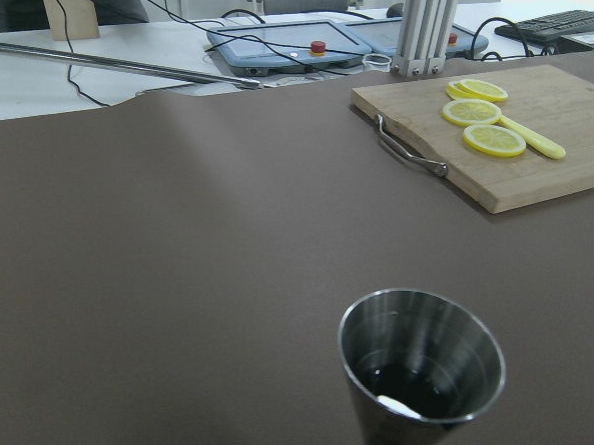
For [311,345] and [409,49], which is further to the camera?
[409,49]

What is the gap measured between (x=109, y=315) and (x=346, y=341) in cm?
18.9

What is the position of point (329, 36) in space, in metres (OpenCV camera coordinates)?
(0.069, -0.402, 1.005)

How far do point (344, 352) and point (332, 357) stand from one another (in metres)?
0.135

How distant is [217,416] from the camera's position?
0.235 metres

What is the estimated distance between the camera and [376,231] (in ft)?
1.188

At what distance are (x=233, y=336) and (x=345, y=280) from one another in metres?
0.086

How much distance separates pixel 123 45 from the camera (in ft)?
3.214

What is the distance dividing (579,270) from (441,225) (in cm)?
10.2

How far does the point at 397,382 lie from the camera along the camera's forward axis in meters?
0.161

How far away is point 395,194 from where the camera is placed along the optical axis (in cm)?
40.4

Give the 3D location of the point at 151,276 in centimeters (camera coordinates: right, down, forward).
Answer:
(-9.7, 3.6, 31.0)

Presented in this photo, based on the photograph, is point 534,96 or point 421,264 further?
point 534,96

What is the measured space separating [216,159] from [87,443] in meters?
0.270

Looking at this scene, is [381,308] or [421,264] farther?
[421,264]

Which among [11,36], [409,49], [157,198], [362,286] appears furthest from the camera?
[11,36]

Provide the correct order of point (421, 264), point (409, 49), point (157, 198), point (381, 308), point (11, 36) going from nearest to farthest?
point (381, 308) → point (421, 264) → point (157, 198) → point (409, 49) → point (11, 36)

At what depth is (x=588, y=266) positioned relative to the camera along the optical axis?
34.4 cm

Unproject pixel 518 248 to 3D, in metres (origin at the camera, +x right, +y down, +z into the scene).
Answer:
(0.169, 0.020, 0.356)

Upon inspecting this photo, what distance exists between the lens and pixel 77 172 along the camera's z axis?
0.403m

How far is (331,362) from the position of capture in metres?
0.265

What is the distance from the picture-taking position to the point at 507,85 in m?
0.589

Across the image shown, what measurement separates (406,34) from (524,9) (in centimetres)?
113.0
